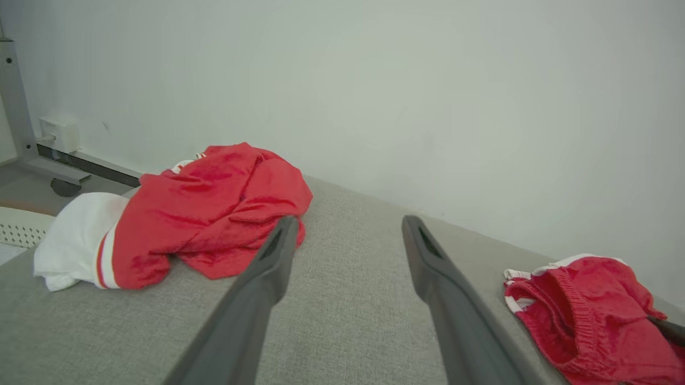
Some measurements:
[request] Looking at this photo, is the point at (126, 290) farther from the camera than the point at (533, 26)?
[1] Yes [2] No
[reply] 2
[request] Can you tell if the point at (524, 156) is more than 30 cm away from the camera?
[1] Yes [2] No
[reply] 1
[request] Ranking the point at (216, 15) and the point at (506, 295) by distance from the camera, which comes out farther?
[1] the point at (216, 15) [2] the point at (506, 295)
[reply] 1
[request] For this image, determine the depth of the point at (388, 171).
[1] 38.9 cm [2] 72.8 cm [3] 20.8 cm [4] 136.3 cm
[reply] 2
